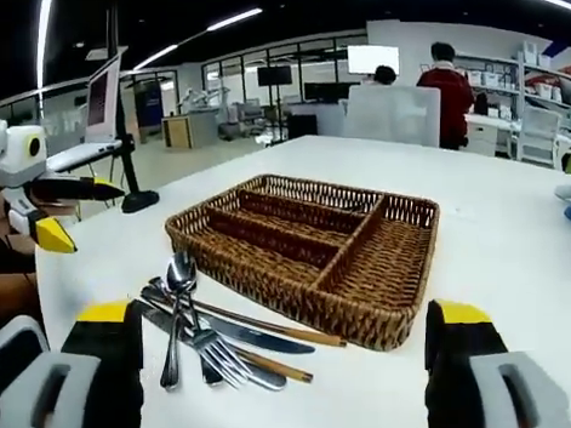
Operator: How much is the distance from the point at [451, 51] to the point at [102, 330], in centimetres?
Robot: Approximately 249.8 cm.
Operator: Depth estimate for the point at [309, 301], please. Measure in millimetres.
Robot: 227 mm or so.
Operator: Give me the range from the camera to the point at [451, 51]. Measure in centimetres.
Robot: Around 150.9 cm.
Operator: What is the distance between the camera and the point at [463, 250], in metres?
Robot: Approximately 0.313 m.
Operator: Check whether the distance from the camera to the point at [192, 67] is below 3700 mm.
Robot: no
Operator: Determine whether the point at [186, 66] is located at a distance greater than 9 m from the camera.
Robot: no
